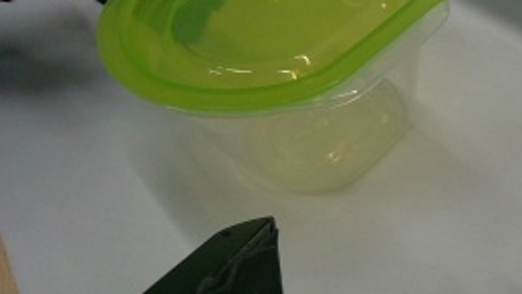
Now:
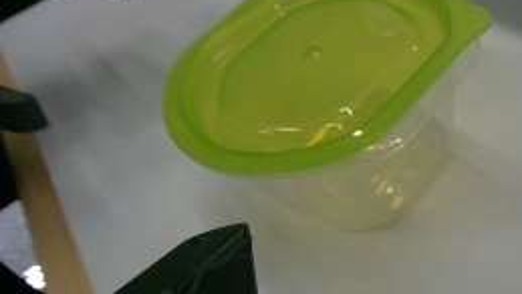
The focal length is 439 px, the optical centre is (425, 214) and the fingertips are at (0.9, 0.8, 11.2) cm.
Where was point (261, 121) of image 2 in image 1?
[211, 60]
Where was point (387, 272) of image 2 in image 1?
[334, 237]
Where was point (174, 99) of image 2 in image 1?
[114, 28]
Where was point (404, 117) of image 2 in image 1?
[363, 68]
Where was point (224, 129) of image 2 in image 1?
[169, 65]
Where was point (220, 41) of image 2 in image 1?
out of view
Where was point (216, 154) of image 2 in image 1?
[157, 86]
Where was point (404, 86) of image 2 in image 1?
[368, 37]
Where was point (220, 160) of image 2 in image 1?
[162, 94]
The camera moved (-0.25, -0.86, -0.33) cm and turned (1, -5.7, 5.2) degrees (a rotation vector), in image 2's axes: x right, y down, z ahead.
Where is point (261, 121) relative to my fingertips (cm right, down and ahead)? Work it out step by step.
Same point in image 1: (211, 60)
Lens distortion: small
Corrected for the turn = (211, 60) rotated by (-1, 5.7, -5.2) degrees = (252, 92)
Shift in y = 92 - 121 = -29 px
Pixels from centre = 92 - 214 = -122 px
Depth = (focal length * move down - pixels from centre * move ahead) / shift = (439 * (-0.86) - (-122) * (-0.33)) / (-29) = (-377.54 - 40.26) / (-29) = -417.8 / (-29) = 14.4 cm
Right of the camera = (x - centre x) * depth / focal length = (261 - 425) * 14.4 / 439 = -5.4 cm
Down from the camera = (y - centre y) * depth / focal length = (121 - 214) * 14.4 / 439 = -3.1 cm
From the fingertips = (right, down, depth) - fingertips = (-5.4, -3.1, 14.4) - (0.9, 0.8, 11.2) = (-6.3, -3.9, 3.2) cm
Would closing now pinch that exact spot? no
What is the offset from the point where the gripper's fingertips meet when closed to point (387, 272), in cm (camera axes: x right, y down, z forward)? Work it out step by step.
Same point in image 1: (334, 237)
Lens distortion: small
Corrected for the turn = (334, 237) rotated by (-1, 5.7, -5.2) degrees = (381, 250)
Shift in y = 250 - 272 = -22 px
Pixels from centre = 250 - 214 = 36 px
Depth = (focal length * move down - pixels from centre * move ahead) / shift = (439 * (-0.86) - 36 * (-0.33)) / (-22) = (-377.54 - (-11.88)) / (-22) = -365.66 / (-22) = 16.6 cm
Right of the camera = (x - centre x) * depth / focal length = (387 - 425) * 16.6 / 439 = -1.4 cm
Down from the camera = (y - centre y) * depth / focal length = (272 - 214) * 16.6 / 439 = 2.2 cm
From the fingertips = (right, down, depth) - fingertips = (-1.4, 2.2, 16.6) - (0.9, 0.8, 11.2) = (-2.3, 1.4, 5.4) cm
Would closing now pinch that exact spot? no
